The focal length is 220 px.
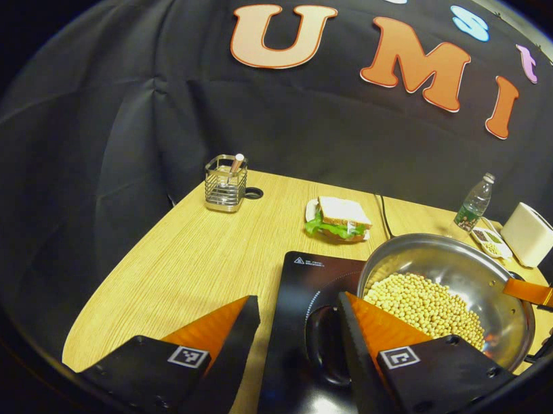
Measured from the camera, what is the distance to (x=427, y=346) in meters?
0.055

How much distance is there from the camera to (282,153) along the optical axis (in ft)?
2.313

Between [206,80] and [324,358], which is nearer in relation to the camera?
[324,358]

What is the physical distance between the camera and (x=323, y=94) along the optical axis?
57.1 cm

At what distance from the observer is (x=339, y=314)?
0.387 ft

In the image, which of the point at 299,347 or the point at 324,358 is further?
the point at 299,347

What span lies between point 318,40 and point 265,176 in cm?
55.2

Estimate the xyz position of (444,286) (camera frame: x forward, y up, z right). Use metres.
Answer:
(0.221, -0.133, 0.237)

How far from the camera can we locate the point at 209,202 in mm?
492

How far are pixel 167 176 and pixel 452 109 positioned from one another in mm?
1124

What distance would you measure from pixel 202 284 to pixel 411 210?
25.84 inches

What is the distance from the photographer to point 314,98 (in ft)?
1.918

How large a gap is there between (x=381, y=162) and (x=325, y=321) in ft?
2.196

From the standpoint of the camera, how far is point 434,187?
0.653 m

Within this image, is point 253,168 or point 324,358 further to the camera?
point 253,168

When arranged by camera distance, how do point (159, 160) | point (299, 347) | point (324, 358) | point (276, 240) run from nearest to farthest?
point (324, 358) → point (299, 347) → point (276, 240) → point (159, 160)

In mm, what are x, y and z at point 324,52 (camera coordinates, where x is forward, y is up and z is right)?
(491, 539, 132)

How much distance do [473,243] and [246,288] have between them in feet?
2.161

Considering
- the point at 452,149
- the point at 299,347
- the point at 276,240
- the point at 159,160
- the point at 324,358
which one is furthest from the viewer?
the point at 159,160

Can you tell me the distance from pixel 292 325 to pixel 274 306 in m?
0.084

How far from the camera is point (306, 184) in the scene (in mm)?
708

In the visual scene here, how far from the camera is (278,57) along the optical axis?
52.9cm

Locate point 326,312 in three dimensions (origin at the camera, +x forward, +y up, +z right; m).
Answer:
(0.125, -0.079, 0.032)
